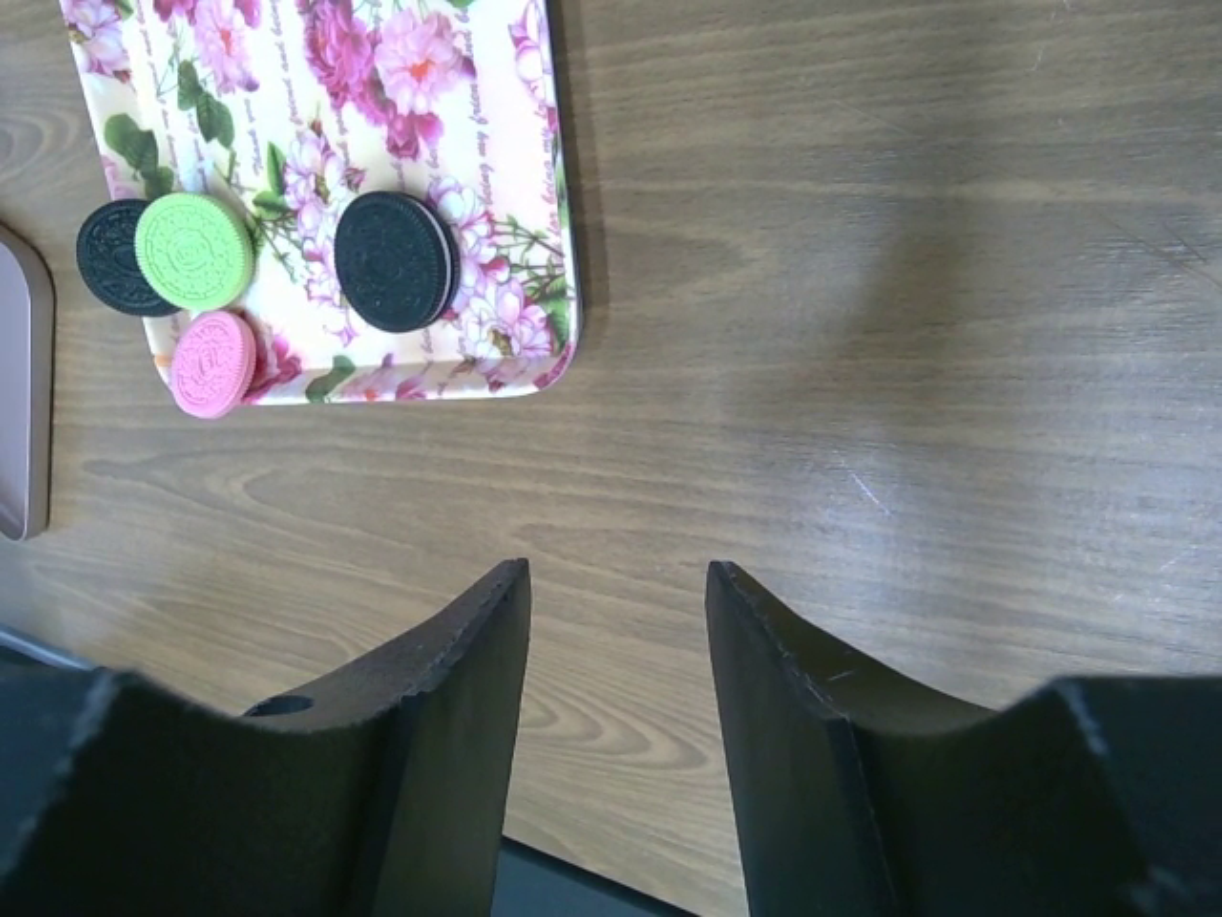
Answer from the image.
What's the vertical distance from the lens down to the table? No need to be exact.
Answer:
approximately 208 millimetres
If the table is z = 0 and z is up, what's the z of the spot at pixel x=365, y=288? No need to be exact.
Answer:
approximately 17 millimetres
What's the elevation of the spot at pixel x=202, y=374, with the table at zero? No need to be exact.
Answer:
approximately 21 millimetres
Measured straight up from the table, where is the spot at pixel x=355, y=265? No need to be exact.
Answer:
approximately 17 millimetres
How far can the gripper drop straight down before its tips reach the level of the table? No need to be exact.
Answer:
approximately 86 millimetres
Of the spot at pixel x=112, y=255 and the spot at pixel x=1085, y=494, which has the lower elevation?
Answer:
the spot at pixel x=1085, y=494
